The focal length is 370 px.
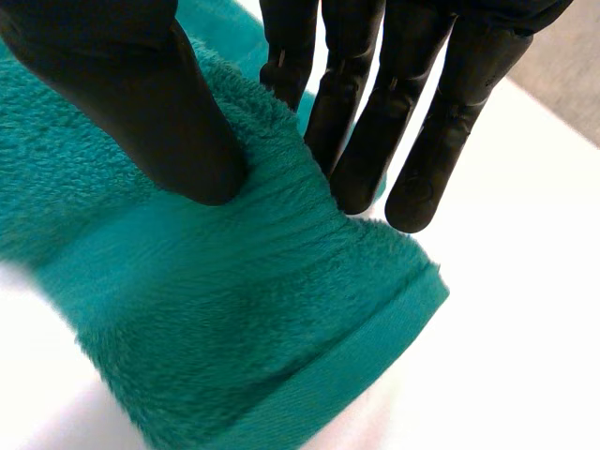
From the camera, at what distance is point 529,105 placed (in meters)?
0.515

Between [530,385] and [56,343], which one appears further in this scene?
[530,385]

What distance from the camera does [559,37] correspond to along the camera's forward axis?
0.520 m

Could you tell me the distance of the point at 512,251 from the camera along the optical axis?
0.308 meters

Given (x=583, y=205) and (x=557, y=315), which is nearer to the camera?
(x=557, y=315)

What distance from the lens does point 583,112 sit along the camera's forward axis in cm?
54.3

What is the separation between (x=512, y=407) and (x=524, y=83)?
0.532 metres

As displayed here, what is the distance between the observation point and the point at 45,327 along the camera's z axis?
155 mm

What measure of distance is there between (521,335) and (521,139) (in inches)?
11.22

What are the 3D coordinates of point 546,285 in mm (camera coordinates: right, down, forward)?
(203, 52, 298)

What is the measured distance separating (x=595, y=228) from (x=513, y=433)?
0.949 ft

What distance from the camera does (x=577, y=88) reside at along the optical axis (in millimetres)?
533

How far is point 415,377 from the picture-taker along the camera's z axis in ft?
0.680

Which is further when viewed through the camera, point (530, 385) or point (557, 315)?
point (557, 315)

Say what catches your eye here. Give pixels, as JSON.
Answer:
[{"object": "towel", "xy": [234, 319]}]

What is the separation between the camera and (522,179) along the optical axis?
15.35 inches

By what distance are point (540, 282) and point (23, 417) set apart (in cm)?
34.1

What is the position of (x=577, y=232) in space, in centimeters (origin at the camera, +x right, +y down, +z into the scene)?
(28.2, 1.1, 36.8)
